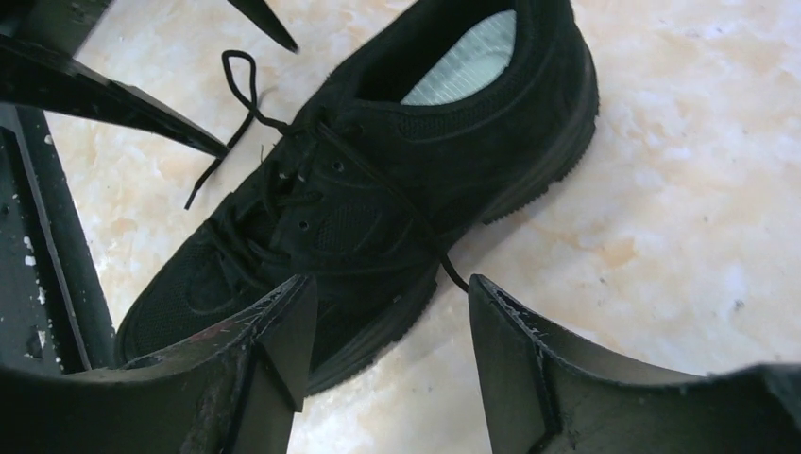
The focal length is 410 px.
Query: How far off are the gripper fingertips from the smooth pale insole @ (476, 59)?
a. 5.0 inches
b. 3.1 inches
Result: a
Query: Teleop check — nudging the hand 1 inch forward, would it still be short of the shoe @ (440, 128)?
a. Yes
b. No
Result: a
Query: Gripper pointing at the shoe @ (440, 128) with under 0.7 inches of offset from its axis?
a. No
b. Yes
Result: a
